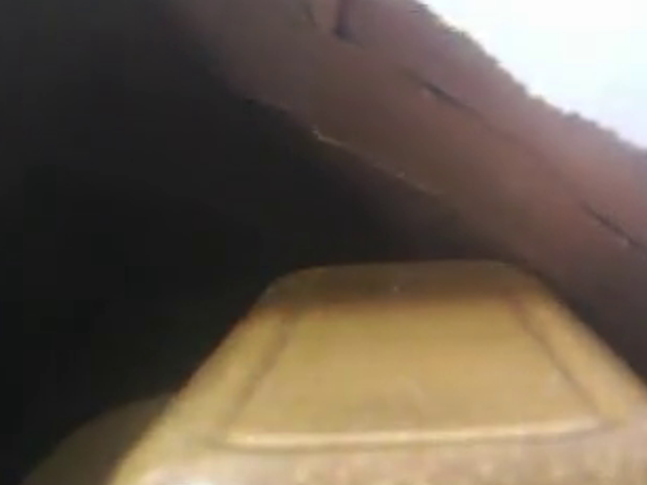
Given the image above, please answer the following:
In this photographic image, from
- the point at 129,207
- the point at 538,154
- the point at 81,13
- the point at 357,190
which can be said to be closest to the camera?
the point at 538,154

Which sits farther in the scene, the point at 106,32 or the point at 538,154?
the point at 106,32

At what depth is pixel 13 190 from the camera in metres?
0.223

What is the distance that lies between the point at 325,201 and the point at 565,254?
0.246 ft

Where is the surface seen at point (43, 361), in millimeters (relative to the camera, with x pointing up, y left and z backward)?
(-28, 66, -251)

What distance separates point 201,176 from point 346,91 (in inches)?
3.35

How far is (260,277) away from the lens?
0.862 feet

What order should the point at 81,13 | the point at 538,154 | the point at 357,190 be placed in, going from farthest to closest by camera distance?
the point at 357,190 > the point at 81,13 > the point at 538,154

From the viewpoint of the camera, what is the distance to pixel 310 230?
24.0 cm

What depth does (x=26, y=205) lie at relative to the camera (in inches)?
9.11

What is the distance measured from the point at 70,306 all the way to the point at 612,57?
0.253 meters

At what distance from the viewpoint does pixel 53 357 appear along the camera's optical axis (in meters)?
0.251

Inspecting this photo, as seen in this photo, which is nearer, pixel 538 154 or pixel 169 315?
pixel 538 154

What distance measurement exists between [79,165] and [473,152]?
4.41 inches

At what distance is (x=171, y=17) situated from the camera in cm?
16.9

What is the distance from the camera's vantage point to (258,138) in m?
0.205

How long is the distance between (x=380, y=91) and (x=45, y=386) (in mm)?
134

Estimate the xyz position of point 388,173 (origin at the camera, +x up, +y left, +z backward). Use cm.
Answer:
(1.2, -1.1, -18.0)

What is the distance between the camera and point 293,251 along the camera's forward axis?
25.3cm

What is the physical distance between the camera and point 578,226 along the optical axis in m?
0.141

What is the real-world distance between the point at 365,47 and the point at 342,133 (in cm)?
3.8

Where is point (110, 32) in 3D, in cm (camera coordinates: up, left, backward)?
(3.5, 3.6, -18.0)

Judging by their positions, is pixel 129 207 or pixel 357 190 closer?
pixel 357 190
